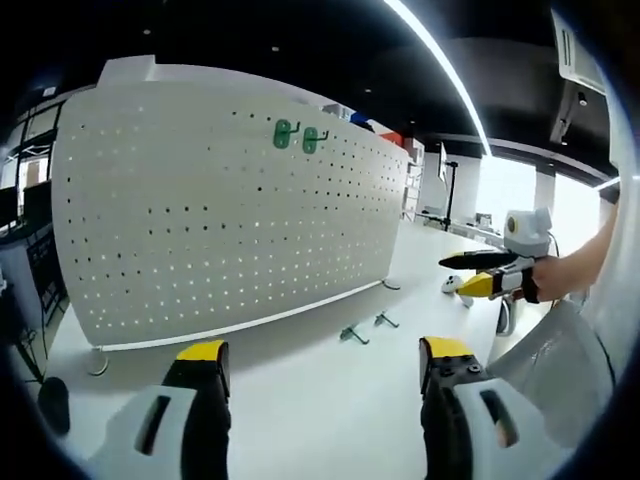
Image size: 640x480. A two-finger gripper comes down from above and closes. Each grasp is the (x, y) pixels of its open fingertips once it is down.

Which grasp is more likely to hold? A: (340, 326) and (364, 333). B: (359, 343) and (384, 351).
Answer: A

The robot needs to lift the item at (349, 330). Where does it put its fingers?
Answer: [[328, 333], [367, 329]]

